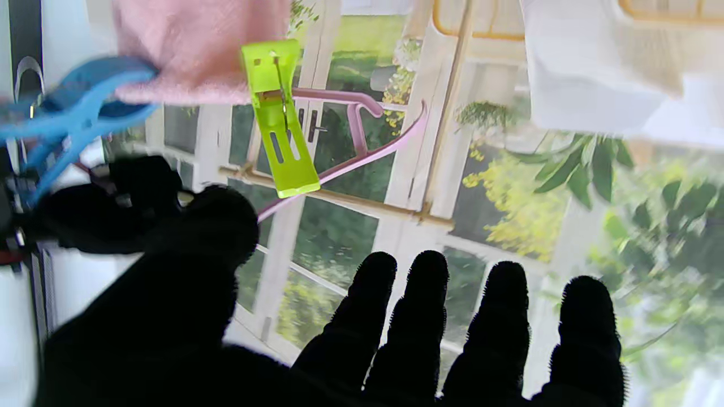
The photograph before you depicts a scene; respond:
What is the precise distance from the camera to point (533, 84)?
1.667ft

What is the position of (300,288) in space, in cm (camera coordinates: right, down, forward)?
(-16.8, 20.3, 74.8)

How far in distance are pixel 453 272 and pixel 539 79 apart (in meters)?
0.36

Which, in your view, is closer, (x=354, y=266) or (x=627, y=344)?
(x=627, y=344)

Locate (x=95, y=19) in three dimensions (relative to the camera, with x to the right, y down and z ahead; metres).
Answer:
(-0.751, -0.505, 0.827)

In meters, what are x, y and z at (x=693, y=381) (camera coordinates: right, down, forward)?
(0.460, 0.253, 0.427)

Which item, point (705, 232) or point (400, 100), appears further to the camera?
point (400, 100)

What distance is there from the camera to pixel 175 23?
258 mm

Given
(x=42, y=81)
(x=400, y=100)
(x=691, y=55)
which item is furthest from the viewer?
(x=42, y=81)

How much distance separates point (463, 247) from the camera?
1.845 feet

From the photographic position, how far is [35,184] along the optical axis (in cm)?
24.6

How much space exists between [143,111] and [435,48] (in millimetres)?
486

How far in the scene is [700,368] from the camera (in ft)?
1.39

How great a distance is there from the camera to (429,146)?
583mm

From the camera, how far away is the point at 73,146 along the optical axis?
25.2 cm

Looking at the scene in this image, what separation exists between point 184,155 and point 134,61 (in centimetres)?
78.8

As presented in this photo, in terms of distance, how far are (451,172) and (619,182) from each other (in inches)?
9.93

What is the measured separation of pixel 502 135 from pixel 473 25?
0.673ft

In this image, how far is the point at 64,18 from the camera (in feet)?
2.78

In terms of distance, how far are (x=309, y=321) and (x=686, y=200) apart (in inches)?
28.47

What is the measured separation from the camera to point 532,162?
514mm

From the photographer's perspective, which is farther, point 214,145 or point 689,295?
point 214,145

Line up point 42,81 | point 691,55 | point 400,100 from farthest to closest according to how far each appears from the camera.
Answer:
point 42,81 → point 400,100 → point 691,55
